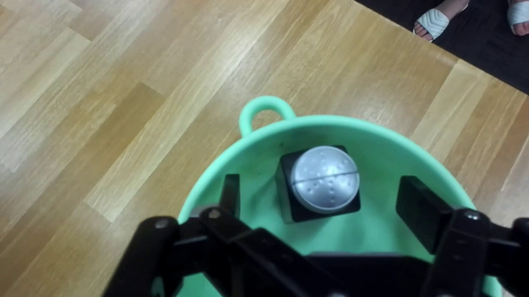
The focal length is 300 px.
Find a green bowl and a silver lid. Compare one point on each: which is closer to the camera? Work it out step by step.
Green bowl: at (366, 231), depth ~ 19.6 cm
Silver lid: at (324, 177), depth ~ 14.9 cm
Depths: 14.9 < 19.6
Closer: silver lid
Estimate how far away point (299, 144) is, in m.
0.170
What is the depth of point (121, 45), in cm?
24.0
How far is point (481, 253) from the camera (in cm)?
8.9
